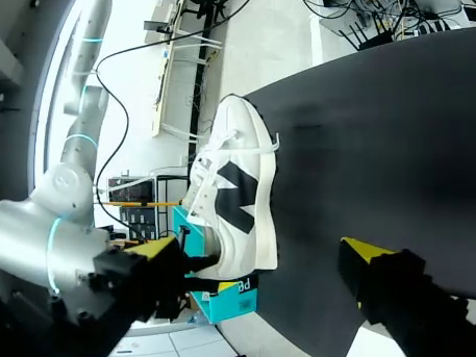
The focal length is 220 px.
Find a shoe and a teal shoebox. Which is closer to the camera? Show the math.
Shoe: at (233, 170), depth ≈ 30.1 cm
Teal shoebox: at (235, 299), depth ≈ 55.0 cm
Compare the depths: 30.1 < 55.0
Closer to the camera: shoe
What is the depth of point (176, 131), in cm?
298.7
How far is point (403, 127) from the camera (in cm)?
28.3
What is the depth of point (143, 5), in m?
2.701
